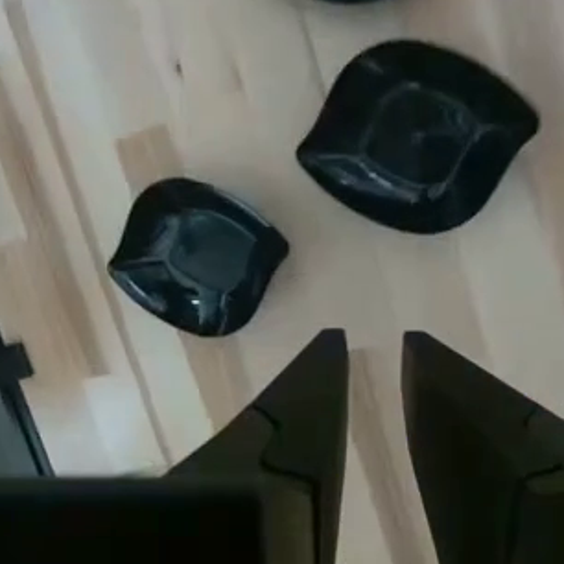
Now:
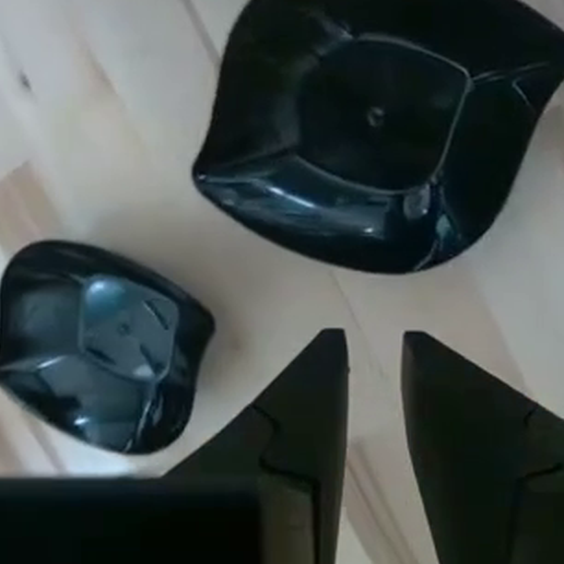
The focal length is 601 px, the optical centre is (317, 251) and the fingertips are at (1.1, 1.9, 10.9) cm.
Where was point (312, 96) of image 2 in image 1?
[382, 119]
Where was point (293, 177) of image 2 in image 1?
[360, 166]
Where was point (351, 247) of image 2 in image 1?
[388, 213]
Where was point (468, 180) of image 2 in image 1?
[468, 183]
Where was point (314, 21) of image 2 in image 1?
[394, 75]
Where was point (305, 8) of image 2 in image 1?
[389, 67]
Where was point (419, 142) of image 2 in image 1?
[443, 157]
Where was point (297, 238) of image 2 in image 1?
[355, 201]
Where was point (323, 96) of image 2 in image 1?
[389, 120]
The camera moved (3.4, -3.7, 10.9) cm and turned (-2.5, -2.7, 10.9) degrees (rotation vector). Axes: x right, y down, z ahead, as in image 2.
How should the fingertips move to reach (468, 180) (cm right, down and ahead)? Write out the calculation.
In image 1: (468, 183)
Lens distortion: small
Without the rotation = (468, 183) rotated by (2.5, 2.7, -10.9) degrees = (481, 125)
Disparity in y = 125 - 180 = -55 px
Pixels from centre = 125 - 251 = -126 px
Depth = (focal length * move down - pixels from centre * move ahead) / disparity = (601 * (-3.7) - (-126) * 10.9) / (-55) = (-2223.7 - (-1373.4)) / (-55) = -850.3 / (-55) = 15.5 cm
Right of the camera = (x - centre x) * depth / focal length = (468 - 317) * 15.5 / 601 = 3.9 cm
Down from the camera = (y - centre y) * depth / focal length = (180 - 251) * 15.5 / 601 = -1.8 cm
From the fingertips = (right, down, depth) - fingertips = (3.9, -1.8, 15.5) - (1.1, 1.9, 10.9) = (2.8, -3.7, 4.6) cm
Between the fingers? no
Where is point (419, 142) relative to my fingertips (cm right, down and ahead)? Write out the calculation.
In image 1: (443, 157)
Lens distortion: small
Without the rotation = (443, 157) rotated by (2.5, 2.7, -10.9) degrees = (451, 104)
Disparity in y = 104 - 142 = -38 px
Pixels from centre = 104 - 251 = -147 px
Depth = (focal length * move down - pixels from centre * move ahead) / disparity = (601 * (-3.7) - (-147) * 10.9) / (-38) = (-2223.7 - (-1602.3)) / (-38) = -621.4 / (-38) = 16.4 cm
Right of the camera = (x - centre x) * depth / focal length = (419 - 317) * 16.4 / 601 = 2.8 cm
Down from the camera = (y - centre y) * depth / focal length = (142 - 251) * 16.4 / 601 = -3.0 cm
From the fingertips = (right, down, depth) - fingertips = (2.8, -3.0, 16.4) - (1.1, 1.9, 10.9) = (1.7, -4.9, 5.5) cm
Between the fingers? no
